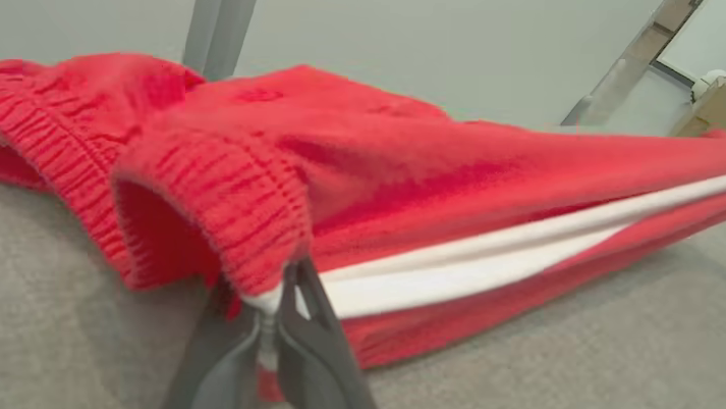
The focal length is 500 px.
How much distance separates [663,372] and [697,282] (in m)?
0.121

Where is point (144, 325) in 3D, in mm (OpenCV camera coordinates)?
(-60, 34, 128)

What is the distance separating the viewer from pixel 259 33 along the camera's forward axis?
501 millimetres

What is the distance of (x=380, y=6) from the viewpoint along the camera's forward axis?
1.906ft

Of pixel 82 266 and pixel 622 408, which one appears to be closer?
pixel 82 266

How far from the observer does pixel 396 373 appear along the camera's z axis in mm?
156

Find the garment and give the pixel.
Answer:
(373, 176)

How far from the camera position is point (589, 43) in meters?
0.890

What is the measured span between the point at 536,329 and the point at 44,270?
17.8 cm

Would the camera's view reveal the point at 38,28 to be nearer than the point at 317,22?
Yes

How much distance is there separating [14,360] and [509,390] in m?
0.148

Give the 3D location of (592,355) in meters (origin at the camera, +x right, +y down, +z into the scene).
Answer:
(0.086, 0.058, 0.208)

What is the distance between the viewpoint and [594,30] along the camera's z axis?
2.862 ft

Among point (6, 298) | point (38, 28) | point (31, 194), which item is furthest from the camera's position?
point (38, 28)

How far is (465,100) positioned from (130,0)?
0.524 m

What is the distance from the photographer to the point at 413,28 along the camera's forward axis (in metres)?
0.634

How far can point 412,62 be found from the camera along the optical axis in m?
0.674

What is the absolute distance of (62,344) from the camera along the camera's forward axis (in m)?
0.113
